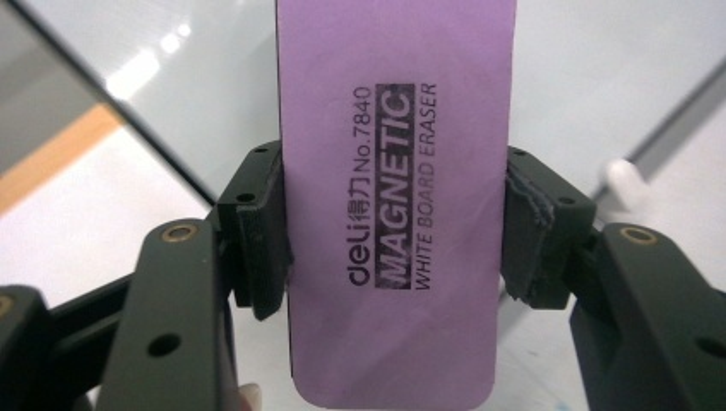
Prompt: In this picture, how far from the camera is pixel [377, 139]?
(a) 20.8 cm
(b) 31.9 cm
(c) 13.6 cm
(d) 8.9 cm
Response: (d)

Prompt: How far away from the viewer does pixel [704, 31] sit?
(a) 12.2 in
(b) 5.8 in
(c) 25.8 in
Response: (b)

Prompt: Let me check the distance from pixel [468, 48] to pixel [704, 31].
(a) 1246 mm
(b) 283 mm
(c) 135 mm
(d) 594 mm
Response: (c)

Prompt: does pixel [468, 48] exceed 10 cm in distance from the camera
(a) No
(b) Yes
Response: (a)

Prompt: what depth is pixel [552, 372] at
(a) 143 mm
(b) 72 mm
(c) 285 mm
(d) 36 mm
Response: (a)

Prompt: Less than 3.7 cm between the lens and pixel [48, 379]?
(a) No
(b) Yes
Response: (a)

